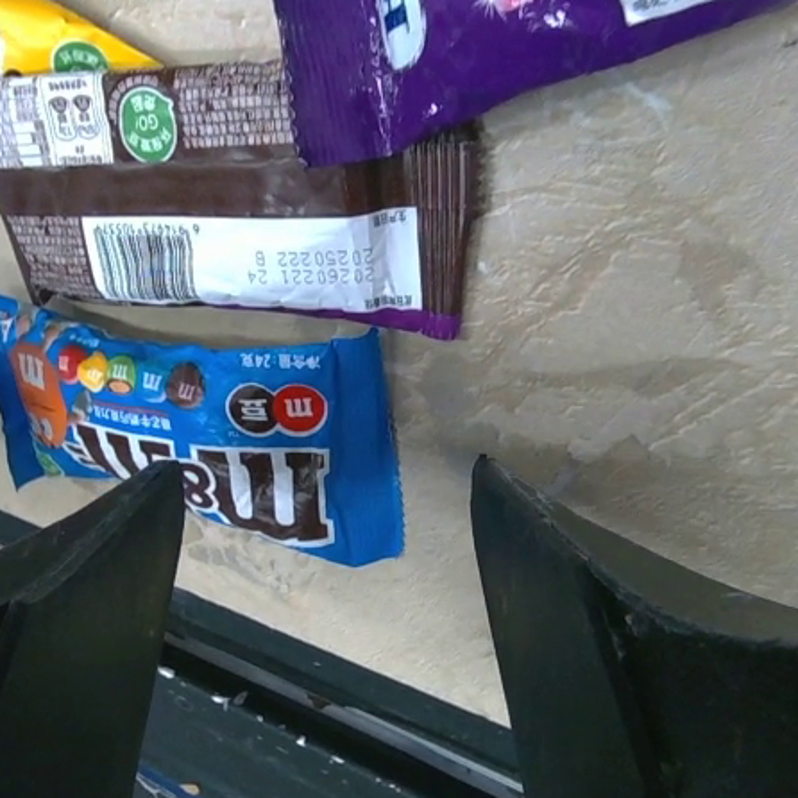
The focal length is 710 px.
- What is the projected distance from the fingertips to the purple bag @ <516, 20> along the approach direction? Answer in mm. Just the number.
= 31
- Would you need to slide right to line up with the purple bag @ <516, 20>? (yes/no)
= Yes
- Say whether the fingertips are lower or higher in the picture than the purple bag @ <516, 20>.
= Lower
